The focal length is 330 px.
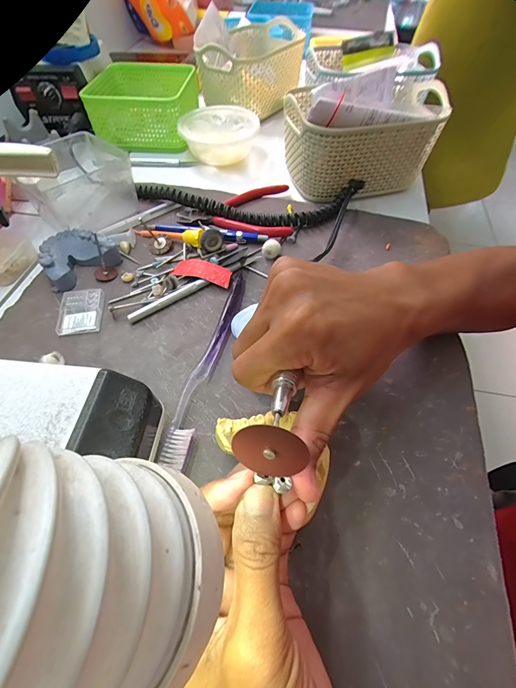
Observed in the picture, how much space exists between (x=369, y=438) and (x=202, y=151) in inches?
15.39

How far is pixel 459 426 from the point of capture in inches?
9.23

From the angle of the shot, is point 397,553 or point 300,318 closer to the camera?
point 300,318

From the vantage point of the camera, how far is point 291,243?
13.80 inches

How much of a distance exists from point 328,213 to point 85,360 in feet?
0.938

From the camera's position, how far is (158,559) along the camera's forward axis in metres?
0.078

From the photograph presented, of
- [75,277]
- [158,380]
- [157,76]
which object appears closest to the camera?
[158,380]

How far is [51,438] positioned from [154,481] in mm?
96

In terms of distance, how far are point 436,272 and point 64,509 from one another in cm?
24.5

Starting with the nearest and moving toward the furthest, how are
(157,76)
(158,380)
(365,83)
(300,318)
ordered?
(300,318)
(158,380)
(365,83)
(157,76)

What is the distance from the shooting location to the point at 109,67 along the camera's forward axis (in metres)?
0.477

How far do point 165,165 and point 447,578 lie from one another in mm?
507

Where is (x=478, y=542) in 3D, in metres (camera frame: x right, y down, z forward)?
(0.130, 0.117, 0.194)

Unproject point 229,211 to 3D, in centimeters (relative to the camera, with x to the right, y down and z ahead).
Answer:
(-3.1, -14.3, 35.4)

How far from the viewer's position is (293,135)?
14.23 inches

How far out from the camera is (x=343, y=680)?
161 millimetres

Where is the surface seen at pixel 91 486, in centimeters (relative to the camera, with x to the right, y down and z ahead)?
(-3.6, 3.1, 7.1)

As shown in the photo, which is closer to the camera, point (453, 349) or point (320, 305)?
point (320, 305)

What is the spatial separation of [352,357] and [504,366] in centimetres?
127.7

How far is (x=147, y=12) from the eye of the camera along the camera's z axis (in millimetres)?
658

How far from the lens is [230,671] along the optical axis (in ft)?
0.367

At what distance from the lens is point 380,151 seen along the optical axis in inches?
13.71

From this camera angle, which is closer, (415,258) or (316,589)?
(316,589)
